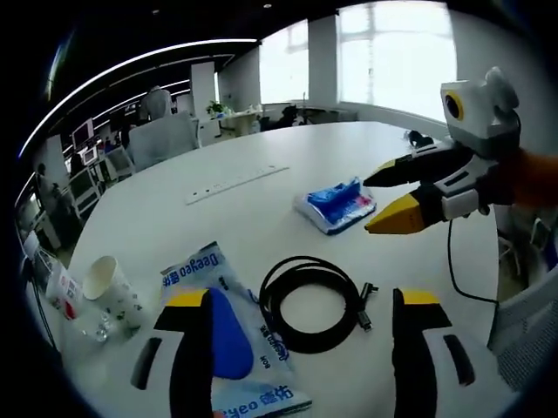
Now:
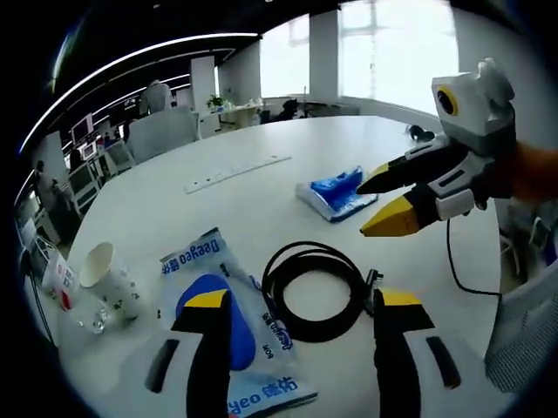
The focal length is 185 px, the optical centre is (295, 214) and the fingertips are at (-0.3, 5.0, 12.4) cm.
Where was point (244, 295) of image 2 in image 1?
[242, 308]
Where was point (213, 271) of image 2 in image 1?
[212, 284]
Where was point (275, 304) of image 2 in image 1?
[272, 317]
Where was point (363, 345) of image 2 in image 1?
[357, 356]
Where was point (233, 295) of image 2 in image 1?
[231, 308]
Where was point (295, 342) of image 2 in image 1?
[291, 353]
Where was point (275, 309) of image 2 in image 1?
[272, 322]
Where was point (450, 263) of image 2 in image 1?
[449, 268]
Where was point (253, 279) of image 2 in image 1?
[251, 292]
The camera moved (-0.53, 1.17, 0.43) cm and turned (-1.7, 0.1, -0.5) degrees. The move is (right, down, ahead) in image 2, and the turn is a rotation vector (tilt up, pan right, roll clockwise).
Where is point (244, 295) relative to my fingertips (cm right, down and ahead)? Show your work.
Match in image 1: (242, 308)
Lens distortion: too large to triangulate
Depth ≈ 17.6 cm
Right of the camera ≈ -5.4 cm
Down from the camera ≈ 8.6 cm
From the fingertips = (right, down, depth) - fingertips = (-5.4, 8.6, 17.6) - (-0.3, 5.0, 12.4) = (-5.1, 3.6, 5.2) cm
Is that point where the fingertips would close? no
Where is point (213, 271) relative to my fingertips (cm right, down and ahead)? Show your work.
Match in image 1: (212, 284)
Lens distortion: too large to triangulate
Depth ≈ 19.5 cm
Right of the camera ≈ -9.8 cm
Down from the camera ≈ 6.7 cm
From the fingertips = (right, down, depth) - fingertips = (-9.8, 6.7, 19.5) - (-0.3, 5.0, 12.4) = (-9.5, 1.7, 7.1) cm
Is that point where the fingertips would close? no
